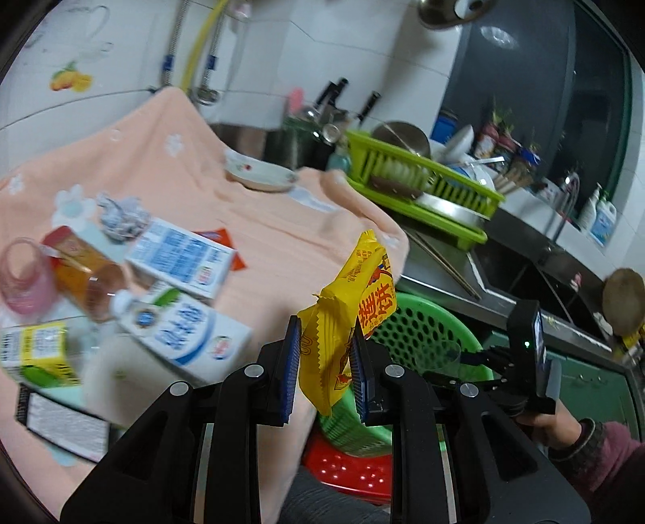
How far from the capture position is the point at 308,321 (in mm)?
118

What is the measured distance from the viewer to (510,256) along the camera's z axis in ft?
2.532

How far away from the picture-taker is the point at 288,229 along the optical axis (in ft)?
1.303

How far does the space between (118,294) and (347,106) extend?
84.2cm

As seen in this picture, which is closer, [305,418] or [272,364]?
[272,364]

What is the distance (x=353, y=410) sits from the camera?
22.8cm

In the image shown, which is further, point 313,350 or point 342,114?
point 342,114

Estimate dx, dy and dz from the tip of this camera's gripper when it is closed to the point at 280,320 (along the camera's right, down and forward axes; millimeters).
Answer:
(-47, 30, 131)

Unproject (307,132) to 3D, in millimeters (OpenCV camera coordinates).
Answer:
(-49, -379, 661)

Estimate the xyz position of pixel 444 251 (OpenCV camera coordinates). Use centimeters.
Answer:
(28.0, -2.2, 53.7)

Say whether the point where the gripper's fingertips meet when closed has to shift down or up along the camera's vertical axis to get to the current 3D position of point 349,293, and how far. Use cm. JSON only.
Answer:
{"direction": "up", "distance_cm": 2.0}

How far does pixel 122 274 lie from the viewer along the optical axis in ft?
0.629

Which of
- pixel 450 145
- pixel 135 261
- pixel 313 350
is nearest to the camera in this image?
pixel 313 350

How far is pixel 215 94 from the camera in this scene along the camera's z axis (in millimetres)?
481

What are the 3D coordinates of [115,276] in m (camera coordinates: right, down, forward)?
(-0.206, 0.015, 0.180)

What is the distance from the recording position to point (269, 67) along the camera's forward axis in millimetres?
528

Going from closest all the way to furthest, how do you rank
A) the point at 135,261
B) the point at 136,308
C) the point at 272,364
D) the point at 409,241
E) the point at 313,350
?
1. the point at 272,364
2. the point at 313,350
3. the point at 136,308
4. the point at 135,261
5. the point at 409,241

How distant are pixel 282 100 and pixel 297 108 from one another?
68mm

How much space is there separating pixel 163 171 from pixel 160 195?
2.17 inches

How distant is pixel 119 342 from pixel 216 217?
0.977ft

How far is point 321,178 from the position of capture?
629 millimetres

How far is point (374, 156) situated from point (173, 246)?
1.499 feet

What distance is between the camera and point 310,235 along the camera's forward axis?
400mm

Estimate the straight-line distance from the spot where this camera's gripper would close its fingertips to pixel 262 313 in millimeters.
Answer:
149

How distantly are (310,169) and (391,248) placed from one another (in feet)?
1.066

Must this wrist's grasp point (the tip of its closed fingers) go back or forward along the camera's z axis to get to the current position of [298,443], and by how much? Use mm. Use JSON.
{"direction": "forward", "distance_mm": 32}

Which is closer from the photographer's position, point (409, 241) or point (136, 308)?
point (136, 308)
